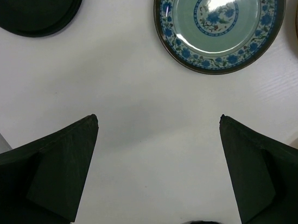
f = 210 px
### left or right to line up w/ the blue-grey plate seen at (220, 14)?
Right

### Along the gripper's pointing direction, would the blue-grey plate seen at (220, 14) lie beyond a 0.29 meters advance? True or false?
False

